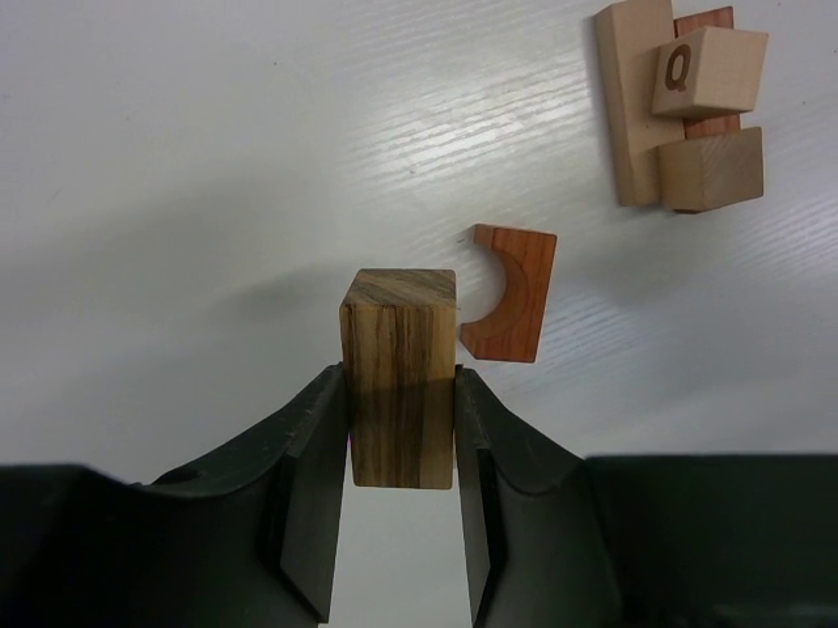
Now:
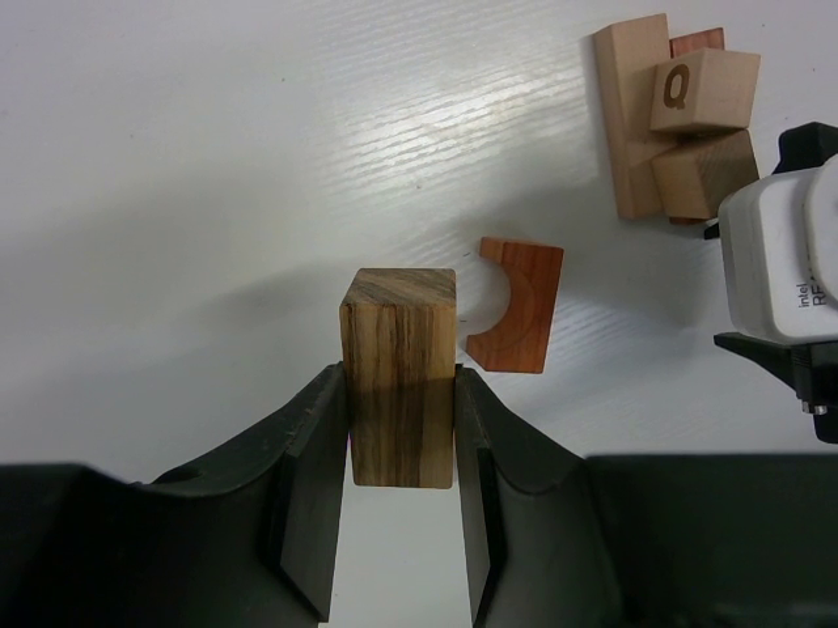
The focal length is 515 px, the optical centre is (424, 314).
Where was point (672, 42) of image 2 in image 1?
[676, 22]
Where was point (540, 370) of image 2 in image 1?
[531, 360]
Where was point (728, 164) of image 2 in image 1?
[731, 149]
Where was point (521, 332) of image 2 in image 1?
[513, 320]
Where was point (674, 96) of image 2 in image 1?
[676, 77]
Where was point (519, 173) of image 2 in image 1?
[515, 158]
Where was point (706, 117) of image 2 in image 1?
[707, 98]
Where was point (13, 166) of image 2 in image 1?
[16, 148]
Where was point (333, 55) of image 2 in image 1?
[326, 39]
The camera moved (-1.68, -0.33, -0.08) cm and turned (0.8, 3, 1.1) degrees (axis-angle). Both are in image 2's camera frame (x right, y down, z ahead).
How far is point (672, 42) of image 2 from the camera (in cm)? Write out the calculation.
Same point in image 1: (676, 22)
Lens distortion: small
With the camera's turn undone = (676, 22) rotated by (-0.8, -3, -1.1) degrees = (636, 34)
Disparity in x = 636 - 672 = -36 px
Pixels from centre = 636 - 424 = 212 px
Depth = (focal length × move right - pixels from centre × move ahead) / disparity = (515 × (-1.68) - 212 × (-0.08)) / (-36) = (-865.2 - (-16.96)) / (-36) = -848.24 / (-36) = 23.6 cm
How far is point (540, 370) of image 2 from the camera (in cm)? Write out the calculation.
Same point in image 1: (531, 360)
Lens distortion: small
With the camera's turn undone = (531, 360) rotated by (-0.8, -3, -1.1) degrees = (504, 365)
Disparity in x = 504 - 540 = -36 px
Pixels from centre = 504 - 424 = 80 px
Depth = (focal length × move right - pixels from centre × move ahead) / disparity = (515 × (-1.68) - 80 × (-0.08)) / (-36) = (-865.2 - (-6.4)) / (-36) = -858.8 / (-36) = 23.9 cm
